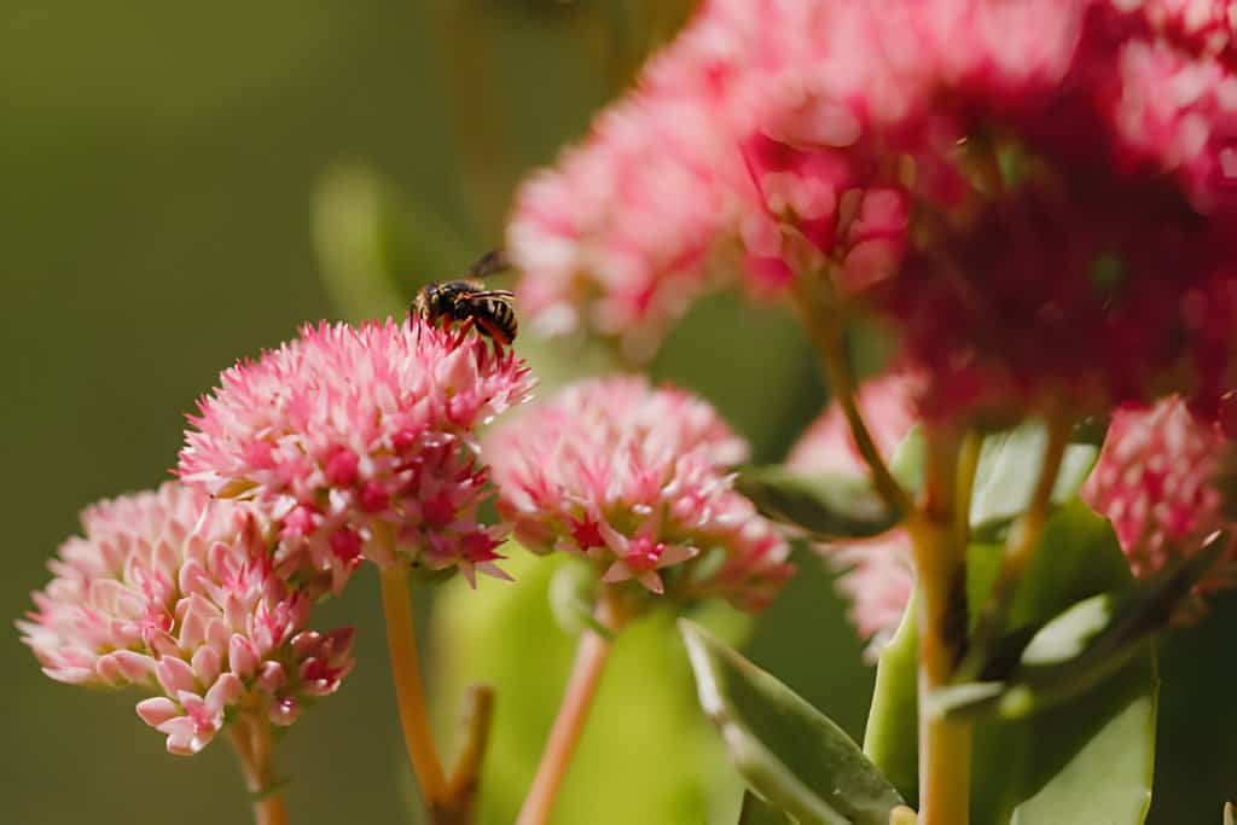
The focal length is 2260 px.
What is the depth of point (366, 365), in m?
0.200
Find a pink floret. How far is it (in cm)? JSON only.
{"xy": [359, 446], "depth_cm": 19.6}
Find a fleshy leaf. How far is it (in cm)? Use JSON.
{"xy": [1082, 642], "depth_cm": 20.4}
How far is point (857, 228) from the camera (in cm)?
20.4
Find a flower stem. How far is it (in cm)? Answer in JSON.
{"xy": [1017, 553], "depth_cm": 21.5}
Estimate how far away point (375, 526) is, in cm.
19.8
